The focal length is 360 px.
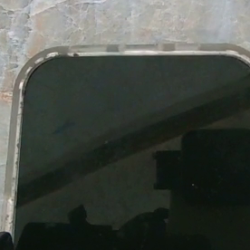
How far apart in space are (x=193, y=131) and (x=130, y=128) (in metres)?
0.019

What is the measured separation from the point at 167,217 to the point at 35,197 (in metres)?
0.041

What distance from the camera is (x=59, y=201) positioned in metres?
0.111

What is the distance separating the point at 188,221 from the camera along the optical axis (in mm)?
101

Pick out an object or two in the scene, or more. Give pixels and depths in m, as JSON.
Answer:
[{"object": "phone", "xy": [142, 203], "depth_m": 0.105}]

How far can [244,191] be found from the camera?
0.099 meters

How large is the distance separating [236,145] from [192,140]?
0.043 ft

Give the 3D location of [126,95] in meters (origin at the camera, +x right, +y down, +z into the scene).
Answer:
(0.001, -0.009, 0.110)

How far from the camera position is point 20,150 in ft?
0.382

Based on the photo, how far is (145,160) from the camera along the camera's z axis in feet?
0.349

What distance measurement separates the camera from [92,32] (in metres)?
0.117

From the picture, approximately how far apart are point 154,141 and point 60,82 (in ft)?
0.116

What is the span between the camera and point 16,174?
117mm

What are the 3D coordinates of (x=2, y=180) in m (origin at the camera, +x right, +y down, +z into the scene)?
(-0.039, 0.018, 0.118)

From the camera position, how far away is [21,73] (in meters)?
0.120
